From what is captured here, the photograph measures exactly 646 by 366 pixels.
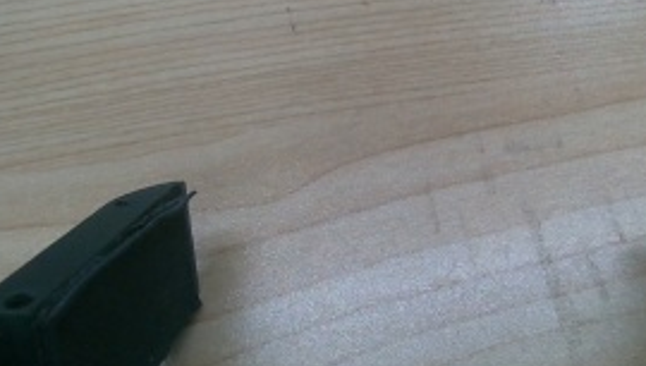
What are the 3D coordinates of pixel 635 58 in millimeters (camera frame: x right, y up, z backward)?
(75, 30, -116)

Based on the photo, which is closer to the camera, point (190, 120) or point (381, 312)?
point (381, 312)

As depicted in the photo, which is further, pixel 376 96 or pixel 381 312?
pixel 376 96

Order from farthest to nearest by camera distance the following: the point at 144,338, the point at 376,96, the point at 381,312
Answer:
the point at 376,96 > the point at 381,312 > the point at 144,338

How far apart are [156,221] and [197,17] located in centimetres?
7.4

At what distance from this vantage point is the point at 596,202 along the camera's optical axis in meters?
0.102

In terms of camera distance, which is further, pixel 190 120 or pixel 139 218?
pixel 190 120

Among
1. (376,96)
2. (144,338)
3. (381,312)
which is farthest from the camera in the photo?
(376,96)

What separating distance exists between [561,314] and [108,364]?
76 millimetres

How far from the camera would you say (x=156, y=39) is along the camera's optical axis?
5.21 inches

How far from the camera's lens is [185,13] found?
135 mm

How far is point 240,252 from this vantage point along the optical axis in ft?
0.350

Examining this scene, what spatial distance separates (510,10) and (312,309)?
0.087 metres

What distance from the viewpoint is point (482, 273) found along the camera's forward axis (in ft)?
0.325

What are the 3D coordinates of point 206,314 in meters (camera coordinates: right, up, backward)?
(-0.022, -0.025, -0.102)

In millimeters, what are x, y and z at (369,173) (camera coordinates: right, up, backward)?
(10, 2, -111)

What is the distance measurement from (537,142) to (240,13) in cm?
7.9

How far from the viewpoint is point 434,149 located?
11.1 cm

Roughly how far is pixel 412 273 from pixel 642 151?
0.189 ft

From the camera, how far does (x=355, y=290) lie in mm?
101

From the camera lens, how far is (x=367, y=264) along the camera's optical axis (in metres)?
0.102

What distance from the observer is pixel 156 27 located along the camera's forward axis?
134mm
